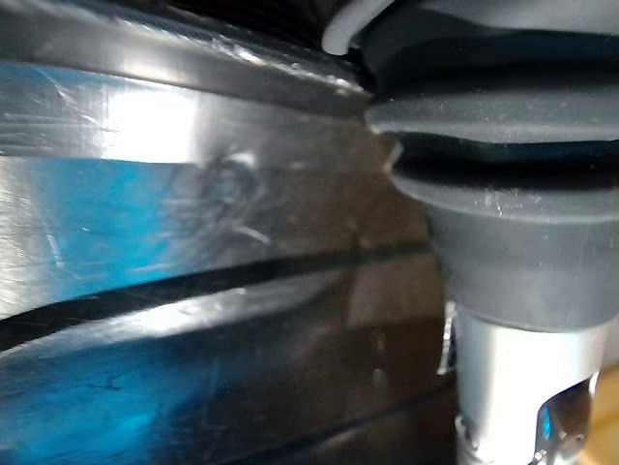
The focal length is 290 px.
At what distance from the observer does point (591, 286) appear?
0.309 feet

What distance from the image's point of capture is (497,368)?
120 mm

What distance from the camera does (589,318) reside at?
114 mm

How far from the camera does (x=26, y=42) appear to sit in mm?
80

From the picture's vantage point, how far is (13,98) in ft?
0.276

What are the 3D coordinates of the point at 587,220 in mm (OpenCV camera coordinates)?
(54, -4, 59)

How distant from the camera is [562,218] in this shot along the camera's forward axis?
0.059 meters

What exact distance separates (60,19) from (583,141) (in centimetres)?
13.8

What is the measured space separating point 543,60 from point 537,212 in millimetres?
29

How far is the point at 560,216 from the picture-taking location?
0.059 metres

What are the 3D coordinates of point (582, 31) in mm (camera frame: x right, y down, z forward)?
(56, -44, 61)

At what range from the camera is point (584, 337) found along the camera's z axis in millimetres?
124

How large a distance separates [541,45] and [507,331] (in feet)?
0.254

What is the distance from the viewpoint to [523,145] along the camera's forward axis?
0.061 meters

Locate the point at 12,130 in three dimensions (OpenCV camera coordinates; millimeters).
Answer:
(-97, -35, 91)
